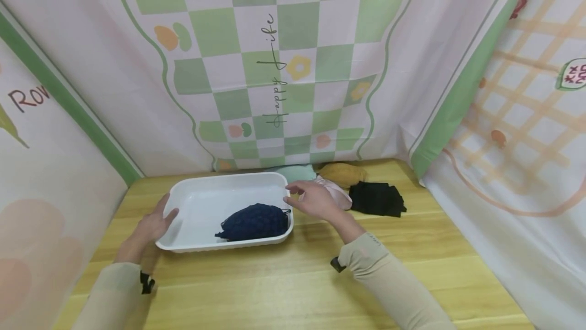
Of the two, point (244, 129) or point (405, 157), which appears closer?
point (244, 129)

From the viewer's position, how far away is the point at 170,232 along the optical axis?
608 millimetres

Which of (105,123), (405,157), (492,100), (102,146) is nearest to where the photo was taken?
(492,100)

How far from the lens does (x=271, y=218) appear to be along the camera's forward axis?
0.55m

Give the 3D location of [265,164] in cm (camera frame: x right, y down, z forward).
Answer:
(-5.9, -0.2, 76.3)

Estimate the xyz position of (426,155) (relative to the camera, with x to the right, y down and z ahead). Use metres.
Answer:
(0.432, -0.031, 0.653)

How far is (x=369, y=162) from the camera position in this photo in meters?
0.82

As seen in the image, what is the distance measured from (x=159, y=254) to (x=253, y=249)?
24.6 centimetres

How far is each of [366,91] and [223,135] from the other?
42.1cm

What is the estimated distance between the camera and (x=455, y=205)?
629 mm

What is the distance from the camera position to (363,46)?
1.615 ft

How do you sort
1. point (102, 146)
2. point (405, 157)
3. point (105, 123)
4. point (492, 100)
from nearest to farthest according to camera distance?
point (492, 100)
point (105, 123)
point (102, 146)
point (405, 157)

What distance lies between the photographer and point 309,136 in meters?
0.68

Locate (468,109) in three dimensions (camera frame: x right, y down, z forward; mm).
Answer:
(460, -153, 541)

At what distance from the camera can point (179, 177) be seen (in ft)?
2.77

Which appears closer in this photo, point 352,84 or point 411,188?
point 352,84

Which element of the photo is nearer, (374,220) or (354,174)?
(374,220)

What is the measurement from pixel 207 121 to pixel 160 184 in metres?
0.37

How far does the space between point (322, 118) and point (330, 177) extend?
23.0 cm

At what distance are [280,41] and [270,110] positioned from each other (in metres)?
0.18

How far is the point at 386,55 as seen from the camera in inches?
20.61

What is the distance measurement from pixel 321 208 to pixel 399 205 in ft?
1.15

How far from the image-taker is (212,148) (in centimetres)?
70.3
